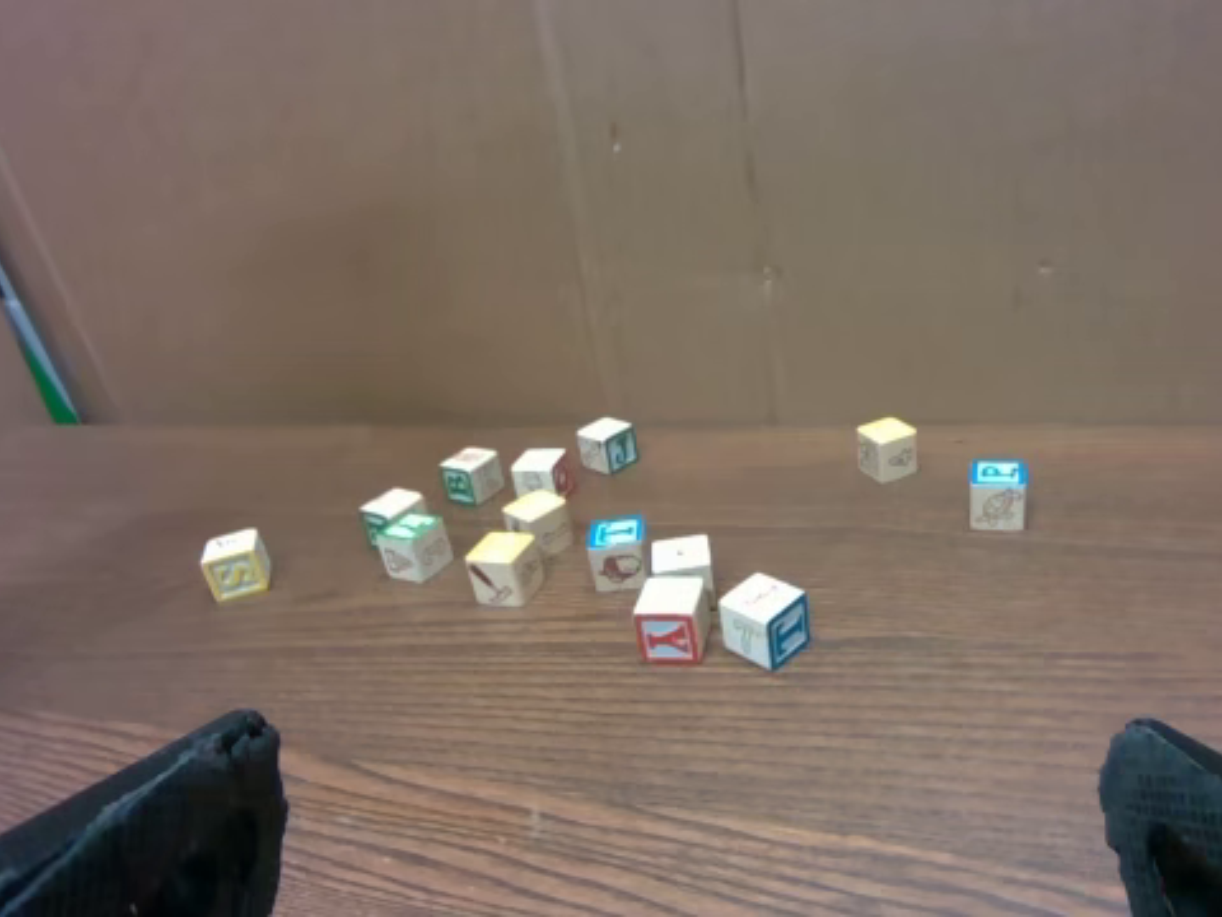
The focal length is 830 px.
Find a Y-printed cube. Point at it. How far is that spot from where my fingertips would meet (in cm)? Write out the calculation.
Where the fingertips would meet: at (709, 758), depth: about 9.5 cm
Y-printed cube: at (765, 602), depth: about 38.7 cm
Ahead = object depth - fingertip depth = 38.7 - 9.5 = 29.2 cm
Right of the fingertips: about 2.6 cm
Down from the fingertips: about 3.4 cm
Distance = sqrt(ahead^2 + right^2 + down^2) = sqrt(29.2^2 + 2.6^2 + 3.4^2) = 29.5 cm
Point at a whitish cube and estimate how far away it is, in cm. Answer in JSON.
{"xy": [235, 561], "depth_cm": 50.4}
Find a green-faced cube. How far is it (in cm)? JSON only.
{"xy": [472, 472], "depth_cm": 57.4}
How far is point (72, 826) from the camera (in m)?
0.067
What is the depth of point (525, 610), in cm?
46.0
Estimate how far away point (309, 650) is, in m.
0.451
